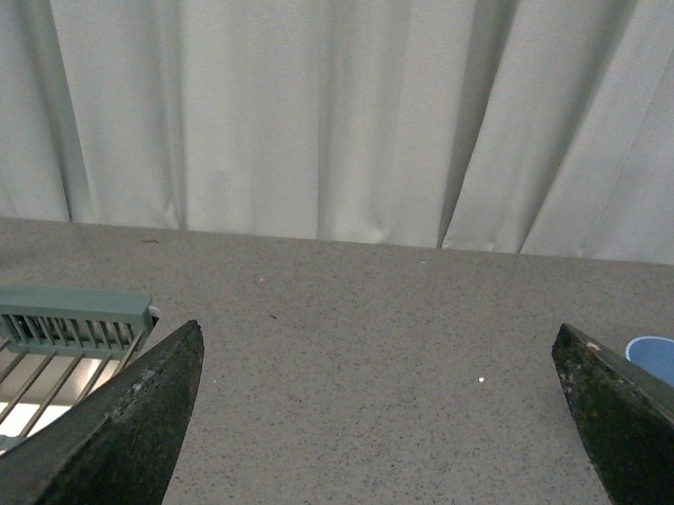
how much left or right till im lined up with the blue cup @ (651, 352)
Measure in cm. My estimate is 26.0 centimeters right.
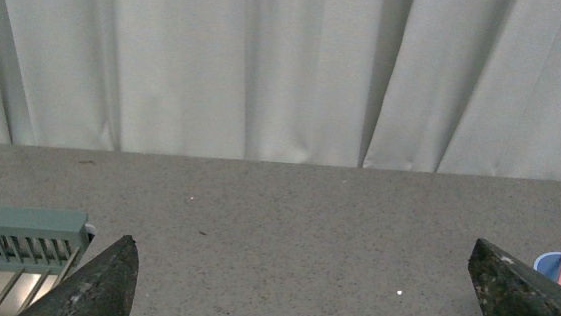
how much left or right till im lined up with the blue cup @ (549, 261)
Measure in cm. My estimate is 24.4 centimeters right.
